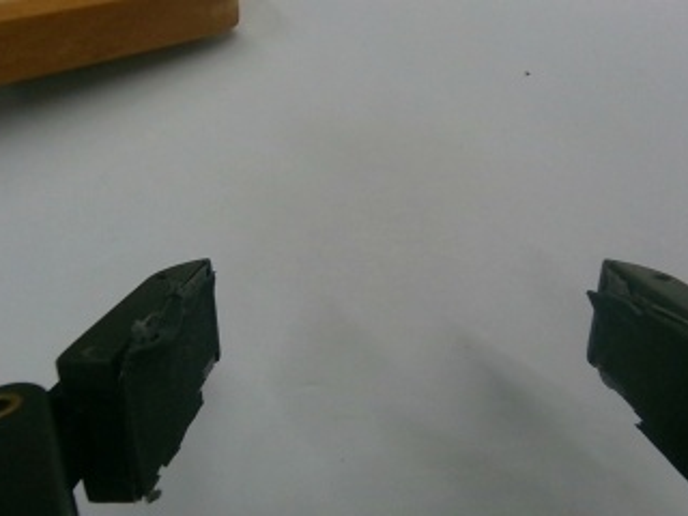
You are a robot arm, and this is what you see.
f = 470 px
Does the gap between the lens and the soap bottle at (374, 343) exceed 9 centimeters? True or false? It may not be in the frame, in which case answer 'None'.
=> None
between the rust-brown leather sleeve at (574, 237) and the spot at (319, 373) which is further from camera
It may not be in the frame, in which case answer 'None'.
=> None
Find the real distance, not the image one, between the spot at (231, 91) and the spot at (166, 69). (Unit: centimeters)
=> 2.8
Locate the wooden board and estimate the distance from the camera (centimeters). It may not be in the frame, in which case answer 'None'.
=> (59, 35), 15.3 centimeters
